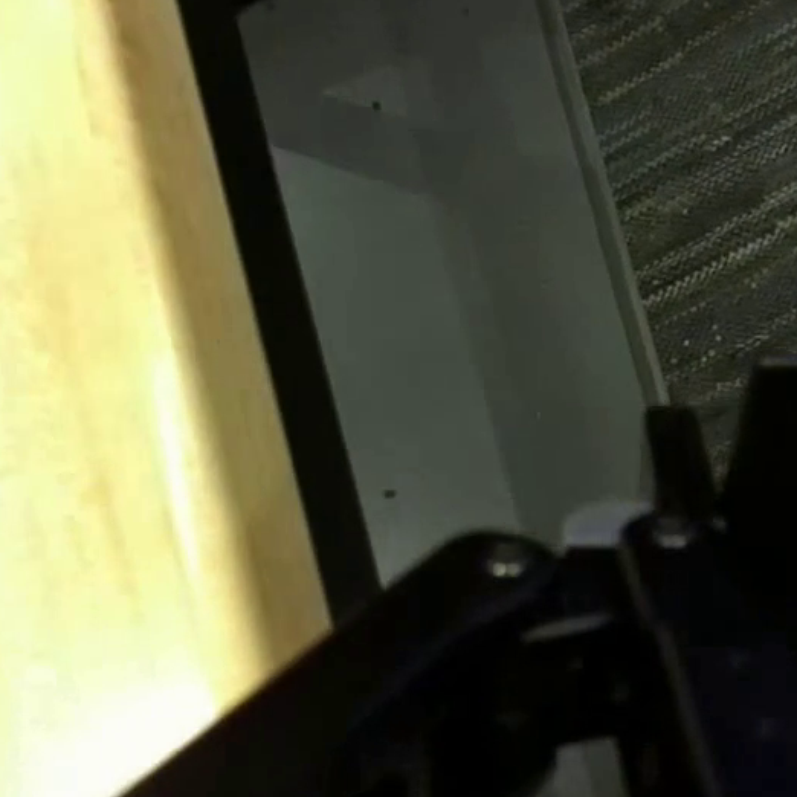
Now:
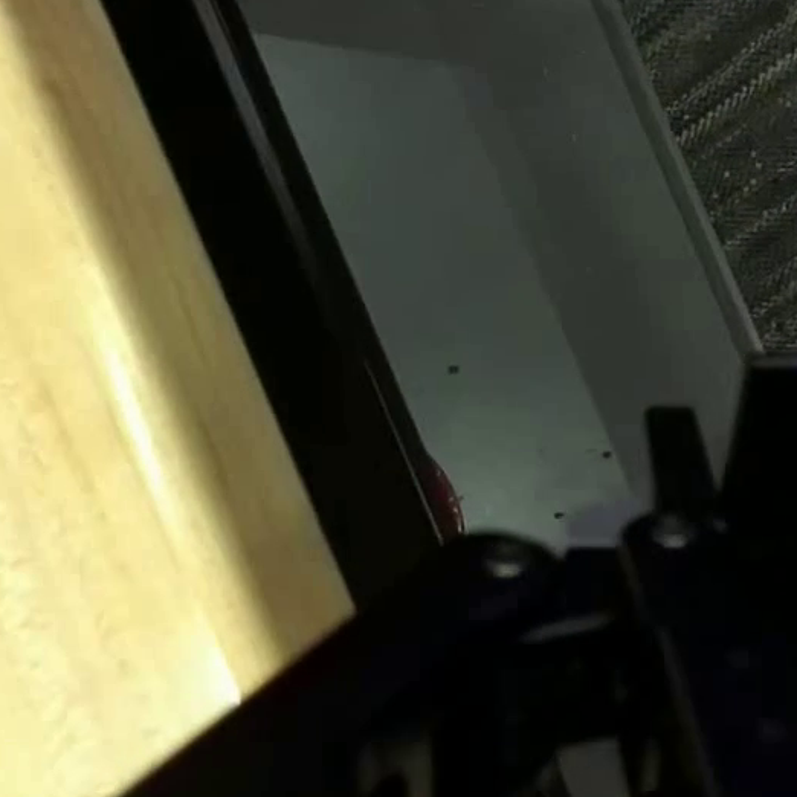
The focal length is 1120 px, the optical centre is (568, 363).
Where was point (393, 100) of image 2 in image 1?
[371, 222]
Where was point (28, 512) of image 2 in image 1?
[57, 602]
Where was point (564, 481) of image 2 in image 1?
hidden
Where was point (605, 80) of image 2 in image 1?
[581, 235]
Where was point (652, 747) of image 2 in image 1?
on the gripper
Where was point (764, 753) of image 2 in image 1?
on the gripper
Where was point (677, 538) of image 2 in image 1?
on the gripper
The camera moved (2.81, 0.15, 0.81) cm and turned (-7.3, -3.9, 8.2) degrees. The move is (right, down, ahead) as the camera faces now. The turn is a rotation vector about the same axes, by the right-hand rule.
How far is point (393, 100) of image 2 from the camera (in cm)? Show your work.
In image 1: (371, 222)
Lens distortion: small
Without the rotation = (371, 222) rotated by (7.3, 3.9, -8.2) degrees = (416, 101)
Disparity in x = 416 - 393 = 23 px
Pixels from centre = 416 - 568 = -152 px
Depth = (focal length × move right - pixels from centre × move ahead) / disparity = (1120 × 2.81 - (-152) × 0.81) / 23 = (3147.2 - (-123.12)) / 23 = 3270.32 / 23 = 142.2 cm
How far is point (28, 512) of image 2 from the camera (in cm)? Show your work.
In image 1: (57, 602)
Lens distortion: small
Without the rotation = (57, 602) rotated by (7.3, 3.9, -8.2) degrees = (183, 513)
Disparity in x = 183 - 28 = 155 px
Pixels from centre = 183 - 568 = -385 px
Depth = (focal length × move right - pixels from centre × move ahead) / disparity = (1120 × 2.81 - (-385) × 0.81) / 155 = (3147.2 - (-311.85)) / 155 = 3459.05 / 155 = 22.3 cm
